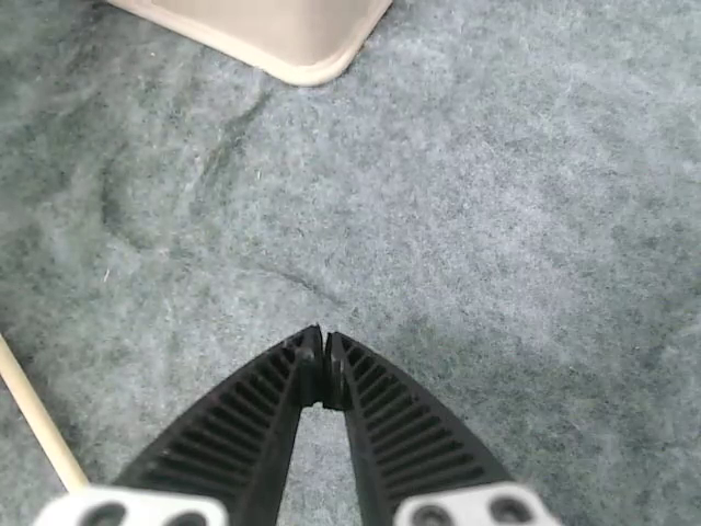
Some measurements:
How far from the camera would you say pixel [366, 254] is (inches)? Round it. around 7 inches
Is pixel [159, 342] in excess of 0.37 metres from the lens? no
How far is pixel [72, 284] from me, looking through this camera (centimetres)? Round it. around 17 centimetres
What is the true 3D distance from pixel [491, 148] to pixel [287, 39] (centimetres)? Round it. around 8 centimetres
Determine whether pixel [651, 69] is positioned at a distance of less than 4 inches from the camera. no
